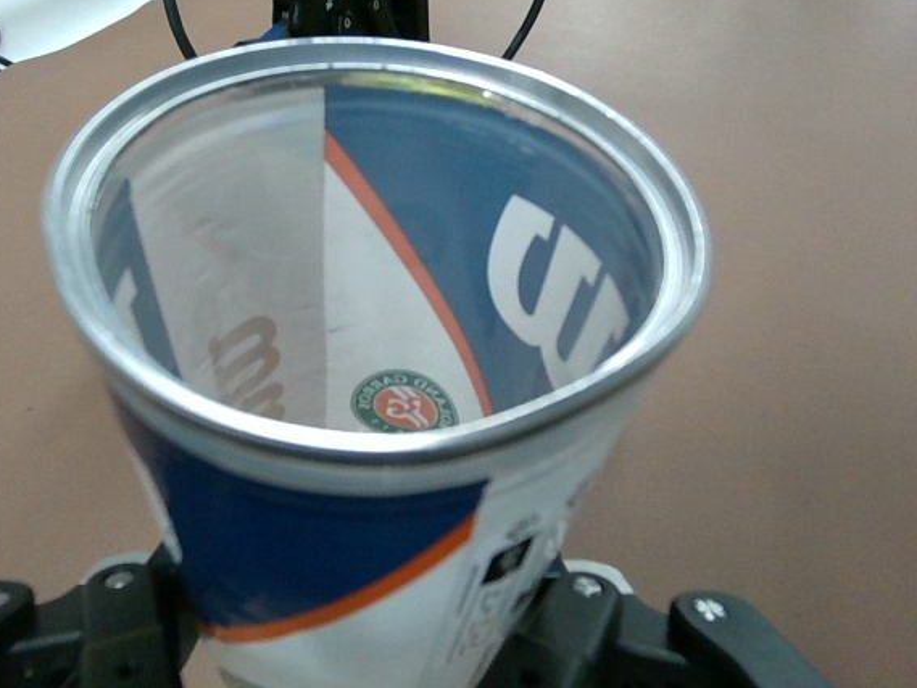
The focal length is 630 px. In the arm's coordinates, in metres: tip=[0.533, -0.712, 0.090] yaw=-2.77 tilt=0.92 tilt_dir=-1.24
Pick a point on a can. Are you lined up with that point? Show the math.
Can: at (377, 281)
Where the gripper would land if lowered vertically: (368, 659)
Error right in the image ≈ 0.001 m
Error up in the image ≈ 0.042 m
Image right, in the arm's axes = (cos(yaw), sin(yaw)) = (cos(-2.77), sin(-2.77)) = (-0.932, -0.363)
Image up, in the arm's axes = (-sin(yaw), cos(yaw)) = (0.363, -0.932)
Move = error right · image right + error up · image up = 0.001 · (-0.932, -0.363) + 0.042 · (0.363, -0.932) = (0.014, -0.040) m
Target = tip + move = (0.533, -0.712) + (0.014, -0.040) = (0.547, -0.752) m
Distance to move = √(0.014² + (-0.040)²) = 0.042 m
Lined up (within 0.02 m)? 0.042 ≥ 0.02, so no
